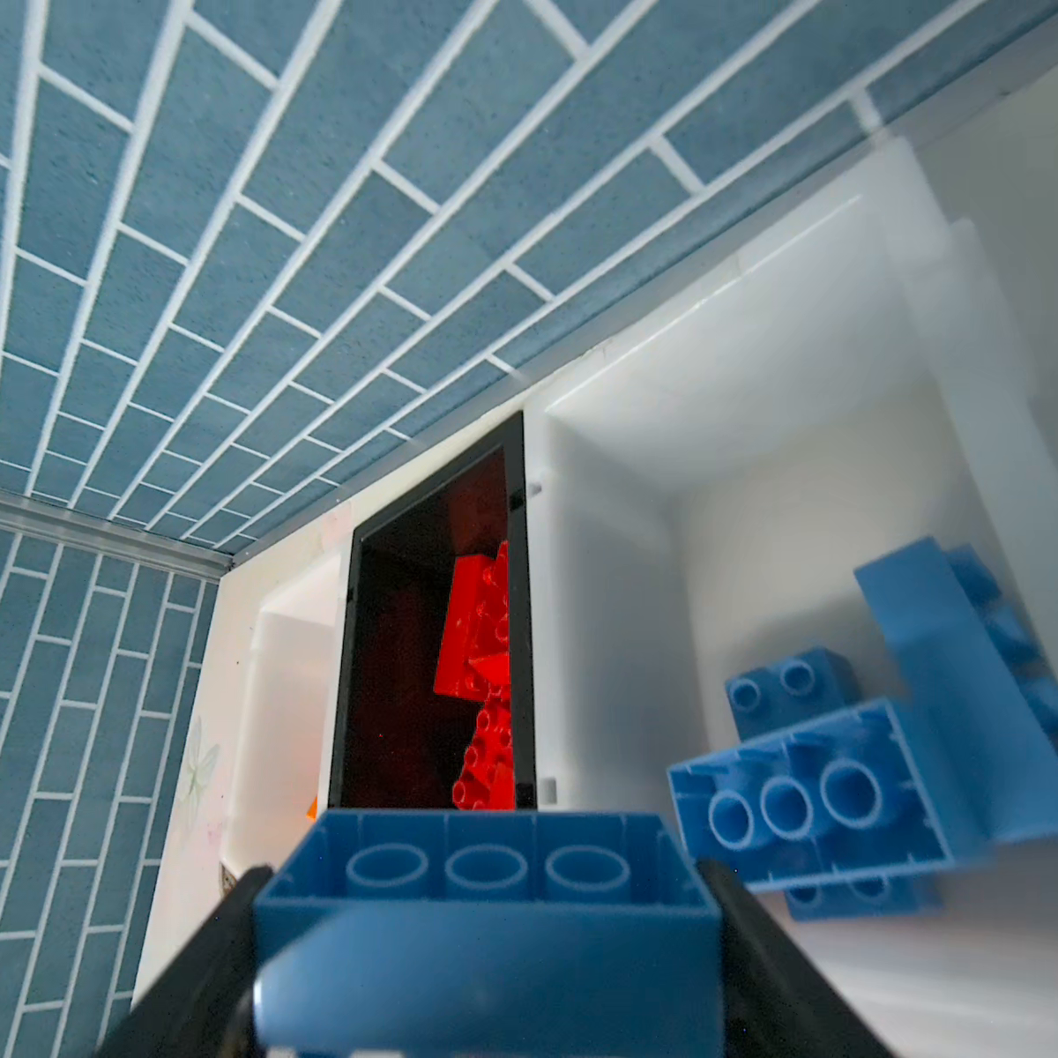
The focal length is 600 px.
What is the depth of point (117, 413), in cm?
48.5
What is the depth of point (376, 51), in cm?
22.9
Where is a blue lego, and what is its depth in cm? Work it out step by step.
Location: (447, 931)
Edge pixels: (255, 931), (719, 935)
Span in pixels = √((719 − 255)² + (935 − 931)²) = 464 px
Real span ≈ 5.7 cm
Distance = focal length × real span ÷ span in pixels = 600 × 5.7 ÷ 464 = 7.4 cm
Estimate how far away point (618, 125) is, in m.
0.25
